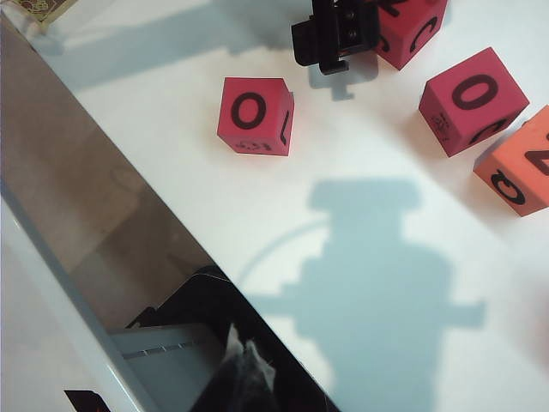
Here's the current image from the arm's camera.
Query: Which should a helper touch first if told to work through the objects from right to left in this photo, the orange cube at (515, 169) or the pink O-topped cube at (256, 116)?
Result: The orange cube
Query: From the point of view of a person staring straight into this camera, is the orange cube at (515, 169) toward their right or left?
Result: Left
